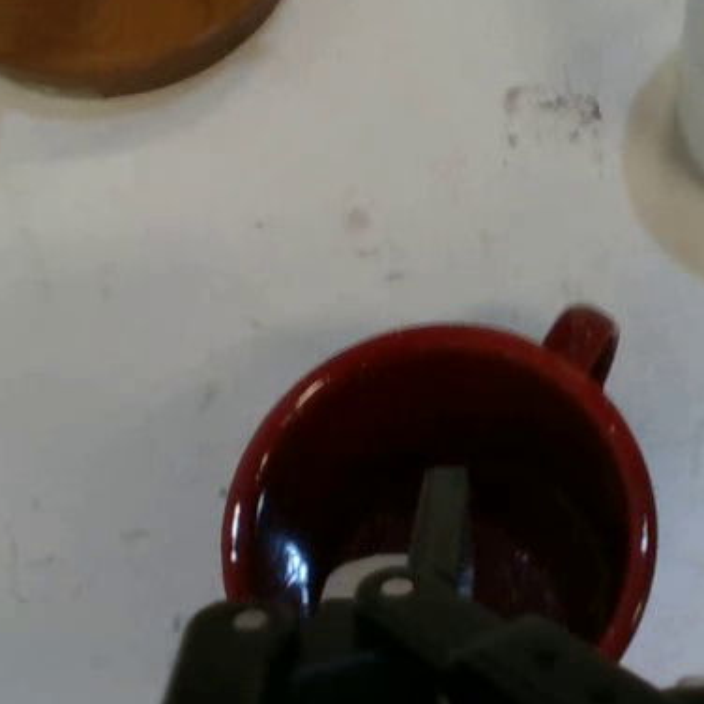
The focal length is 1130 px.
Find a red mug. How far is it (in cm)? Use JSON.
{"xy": [498, 405], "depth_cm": 30.3}
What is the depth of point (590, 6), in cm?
42.1
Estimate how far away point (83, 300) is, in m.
0.385
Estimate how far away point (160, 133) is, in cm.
41.1
